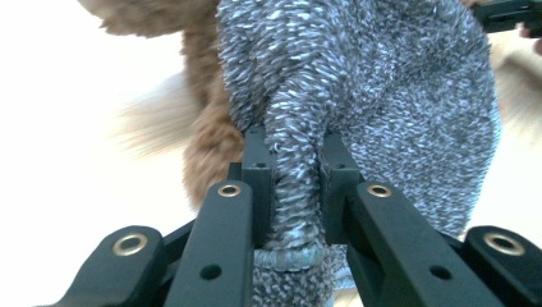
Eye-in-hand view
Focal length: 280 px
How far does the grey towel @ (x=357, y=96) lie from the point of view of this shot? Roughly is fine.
Around 11cm
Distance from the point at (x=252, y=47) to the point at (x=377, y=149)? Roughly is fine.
Around 8cm
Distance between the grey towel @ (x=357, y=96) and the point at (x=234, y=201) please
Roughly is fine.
Around 7cm
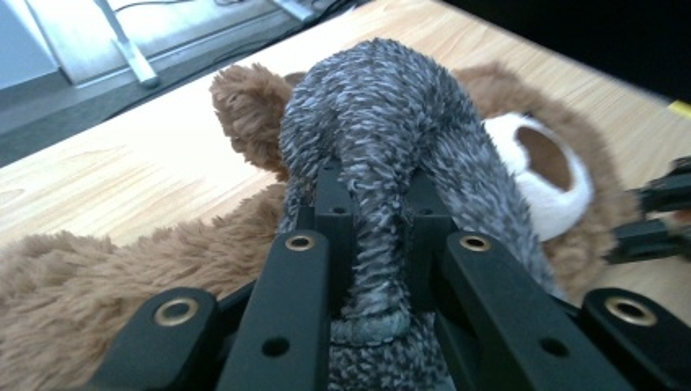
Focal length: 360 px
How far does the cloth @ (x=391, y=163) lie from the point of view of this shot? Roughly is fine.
Around 10cm
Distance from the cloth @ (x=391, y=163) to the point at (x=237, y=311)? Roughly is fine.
Around 5cm
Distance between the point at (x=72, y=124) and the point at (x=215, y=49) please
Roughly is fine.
Around 64cm
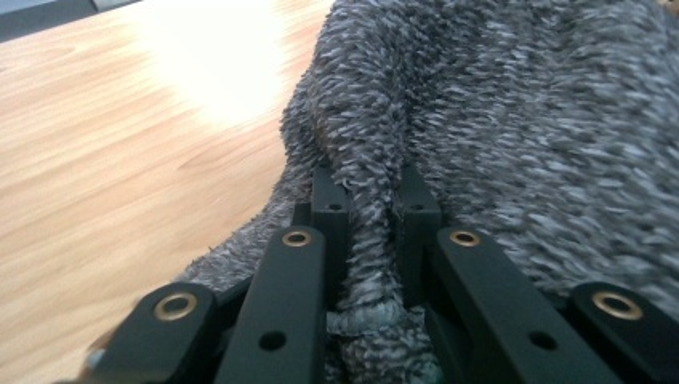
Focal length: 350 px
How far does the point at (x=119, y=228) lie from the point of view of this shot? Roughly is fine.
Around 21cm
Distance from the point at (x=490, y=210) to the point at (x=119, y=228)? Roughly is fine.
Around 21cm
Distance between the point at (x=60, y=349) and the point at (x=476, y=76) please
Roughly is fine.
Around 23cm
